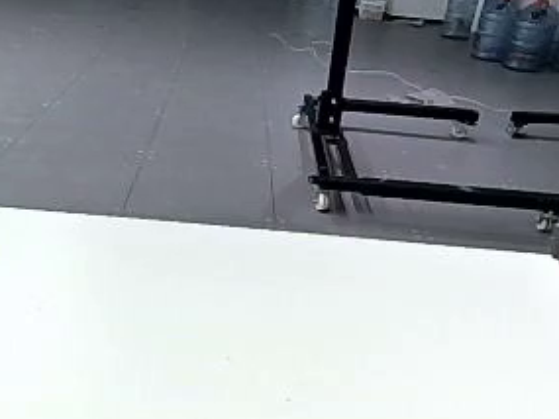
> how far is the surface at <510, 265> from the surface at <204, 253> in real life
8 inches
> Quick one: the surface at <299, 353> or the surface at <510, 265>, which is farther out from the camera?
the surface at <510, 265>
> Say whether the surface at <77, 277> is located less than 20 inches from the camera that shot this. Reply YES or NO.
YES
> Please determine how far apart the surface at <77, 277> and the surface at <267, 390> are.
5 inches
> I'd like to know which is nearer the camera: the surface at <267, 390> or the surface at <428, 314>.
the surface at <267, 390>
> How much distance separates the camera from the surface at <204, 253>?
14 inches
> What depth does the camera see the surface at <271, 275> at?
14 inches
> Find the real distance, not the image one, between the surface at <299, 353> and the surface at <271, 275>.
3 inches
